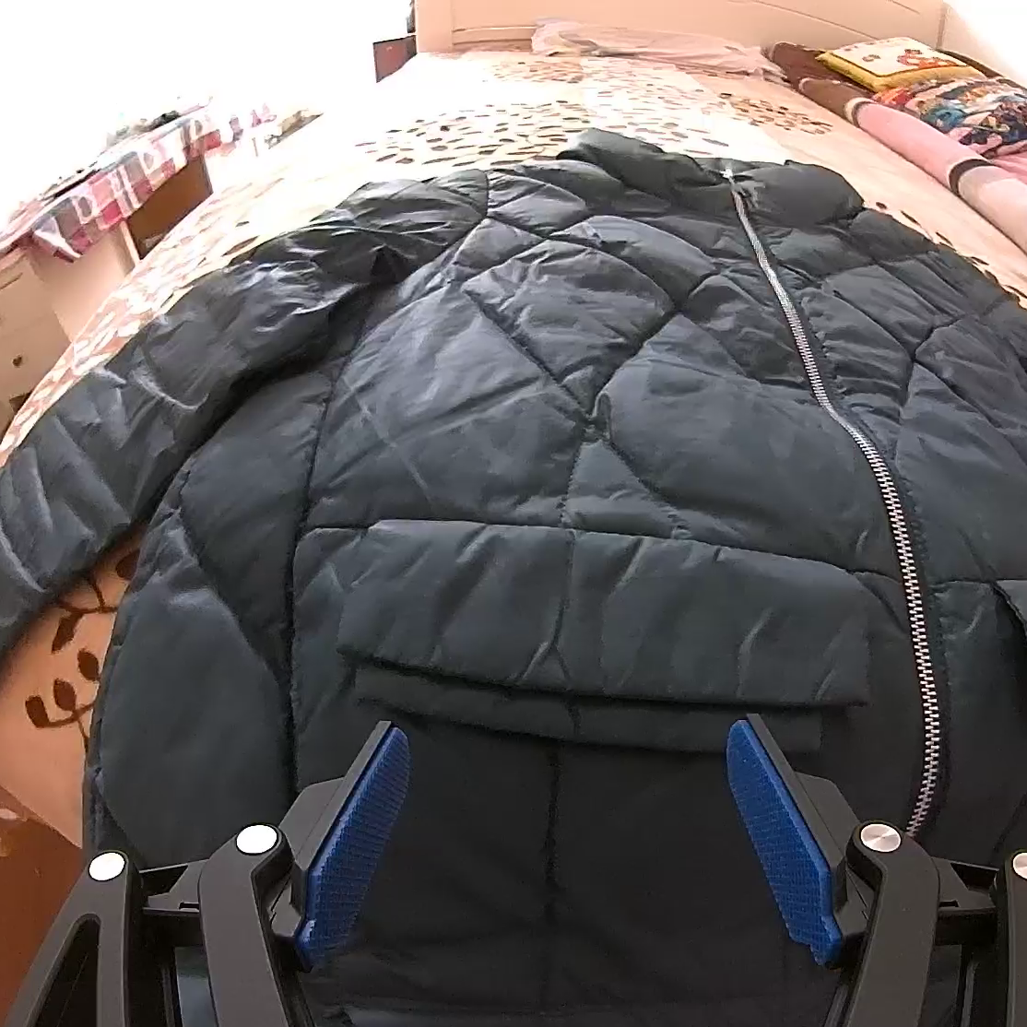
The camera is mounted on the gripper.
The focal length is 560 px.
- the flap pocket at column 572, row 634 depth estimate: 14.1 cm
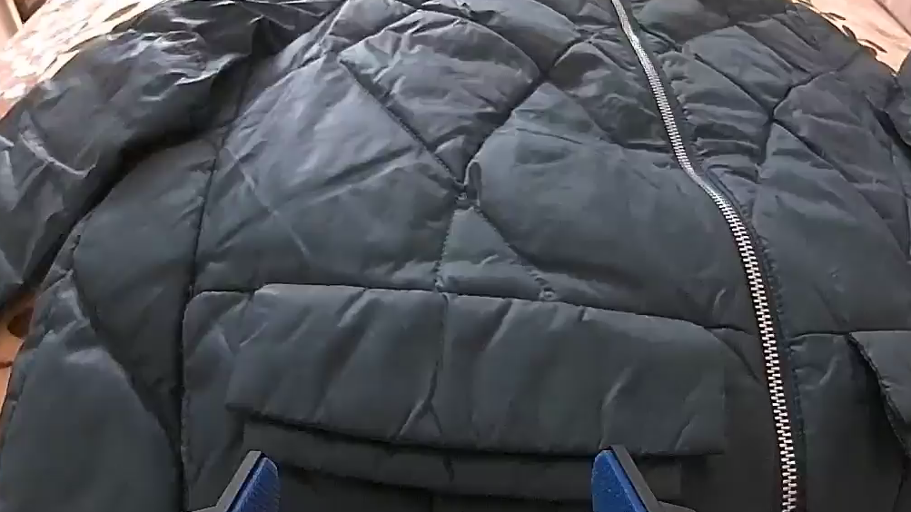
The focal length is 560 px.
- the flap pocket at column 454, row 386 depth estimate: 14.9 cm
